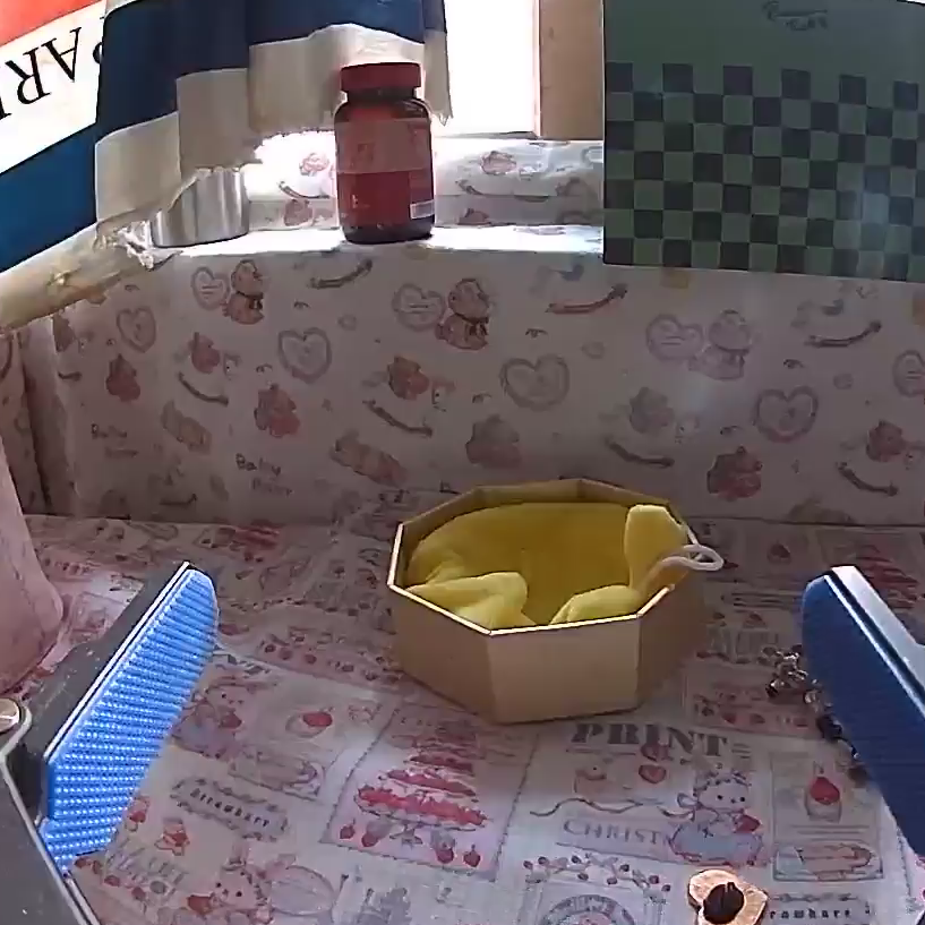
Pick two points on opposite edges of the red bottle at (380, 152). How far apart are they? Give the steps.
Physical size ≈ 5.4 cm
Edge pixels: (336, 155), (431, 150)
Size in pixels = √((431 - 336)² + (155 - 150)²) = 95 px
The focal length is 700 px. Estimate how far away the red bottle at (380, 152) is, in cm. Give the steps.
Depth = focal length × physical size / size in pixels = 700 × 5.4 / 95 = 39.8 cm
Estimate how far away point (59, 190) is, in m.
0.381
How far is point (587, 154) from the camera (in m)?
0.442
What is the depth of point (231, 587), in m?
0.326
